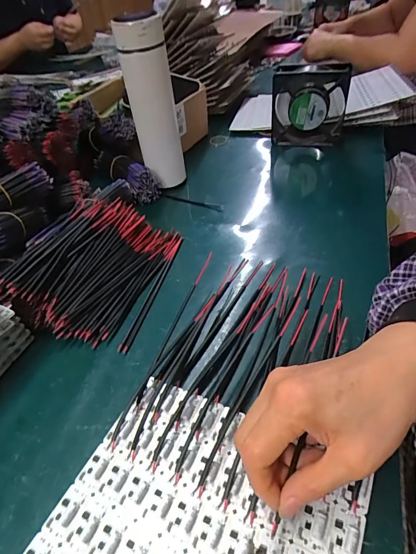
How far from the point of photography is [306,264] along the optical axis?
0.428 m

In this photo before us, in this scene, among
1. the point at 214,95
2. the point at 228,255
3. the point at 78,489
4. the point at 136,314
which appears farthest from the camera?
the point at 214,95

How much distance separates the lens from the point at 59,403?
0.322 metres

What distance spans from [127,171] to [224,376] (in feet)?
1.250

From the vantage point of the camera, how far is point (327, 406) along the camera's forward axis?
7.91 inches

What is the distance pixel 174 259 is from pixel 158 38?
0.273m

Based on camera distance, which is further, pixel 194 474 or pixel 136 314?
pixel 136 314

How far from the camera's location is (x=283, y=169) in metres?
0.622

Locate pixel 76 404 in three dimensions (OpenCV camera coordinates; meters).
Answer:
(-0.120, 0.116, 0.320)

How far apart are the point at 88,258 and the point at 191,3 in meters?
0.602

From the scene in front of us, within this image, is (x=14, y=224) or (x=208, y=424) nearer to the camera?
(x=208, y=424)

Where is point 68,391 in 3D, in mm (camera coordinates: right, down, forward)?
(-132, 108, 332)

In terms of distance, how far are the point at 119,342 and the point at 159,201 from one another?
0.276 meters

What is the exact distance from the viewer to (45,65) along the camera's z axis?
134.6 centimetres

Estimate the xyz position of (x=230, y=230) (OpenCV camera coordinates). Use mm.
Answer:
(30, -61, 491)

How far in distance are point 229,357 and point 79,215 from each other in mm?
278

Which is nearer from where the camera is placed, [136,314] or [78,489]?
[78,489]

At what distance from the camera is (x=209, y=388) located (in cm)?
32.0

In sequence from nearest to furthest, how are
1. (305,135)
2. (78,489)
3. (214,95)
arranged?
(78,489)
(305,135)
(214,95)

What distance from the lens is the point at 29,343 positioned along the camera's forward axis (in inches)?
14.89

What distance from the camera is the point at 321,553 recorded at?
0.221m

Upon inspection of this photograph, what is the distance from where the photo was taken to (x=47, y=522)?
24.6 cm
